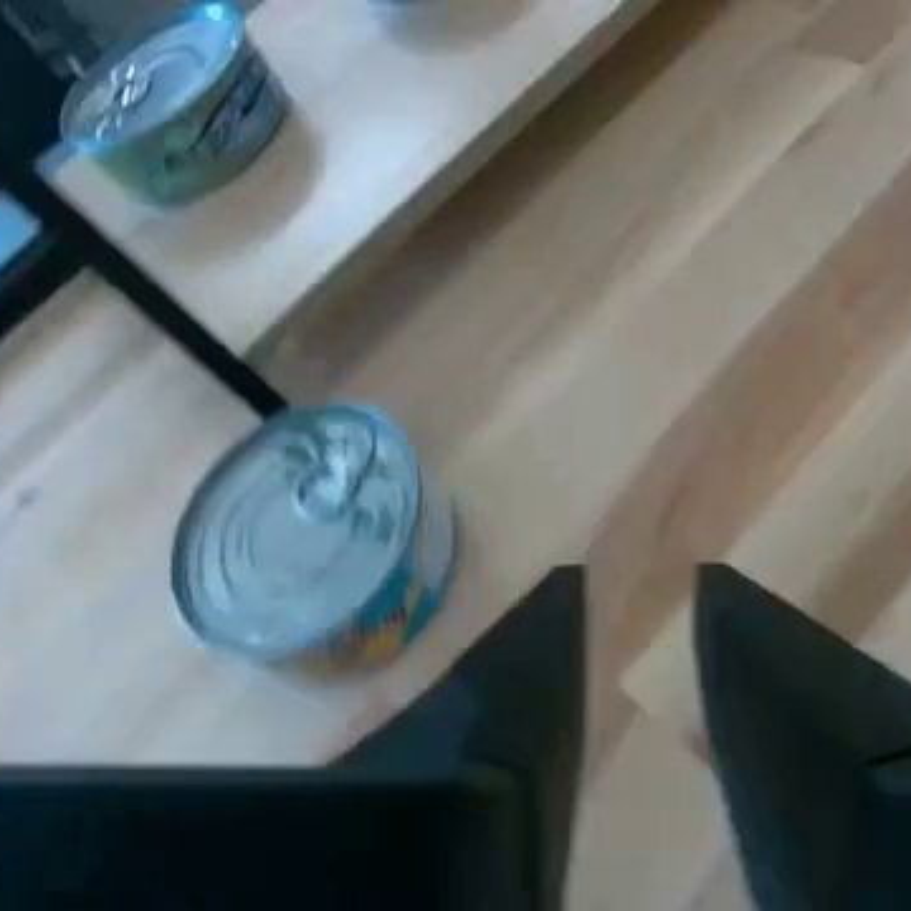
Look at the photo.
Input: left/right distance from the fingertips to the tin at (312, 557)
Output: Left by 3.5 inches
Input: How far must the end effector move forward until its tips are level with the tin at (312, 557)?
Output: Approximately 4.9 inches
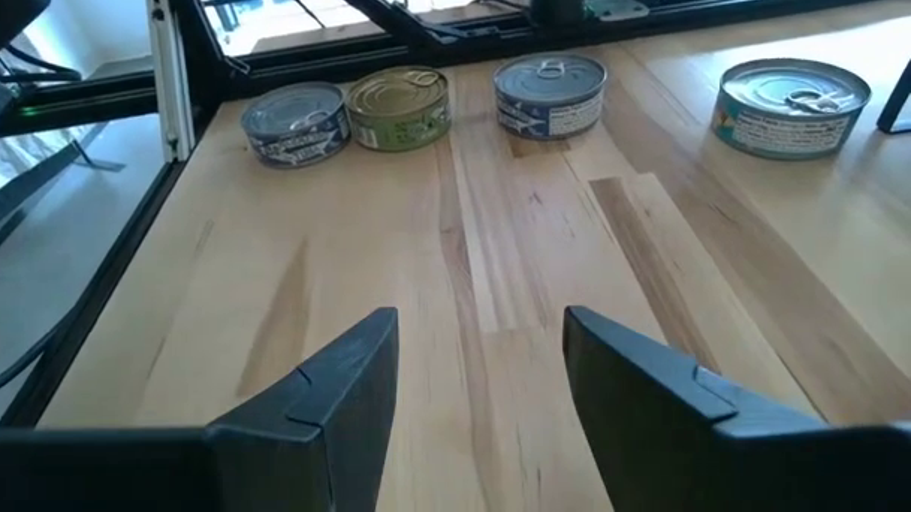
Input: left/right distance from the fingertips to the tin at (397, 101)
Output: Left by 1.9 inches
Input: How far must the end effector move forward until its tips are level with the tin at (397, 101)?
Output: Approximately 12.0 inches
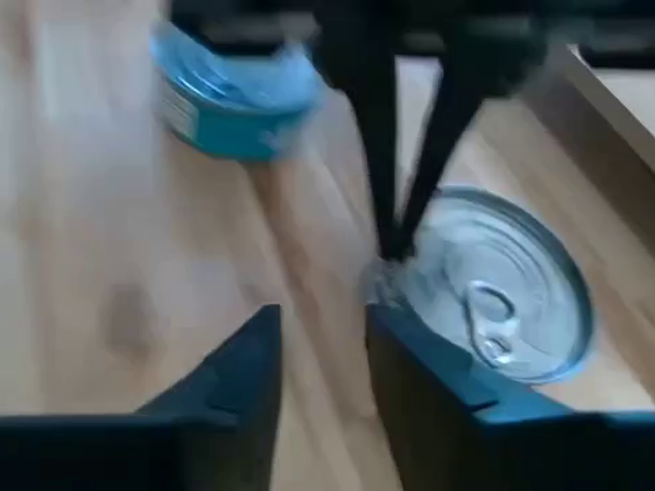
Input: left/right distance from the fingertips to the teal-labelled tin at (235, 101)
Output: Left by 1.3 inches
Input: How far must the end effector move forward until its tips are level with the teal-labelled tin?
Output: Approximately 4.2 inches
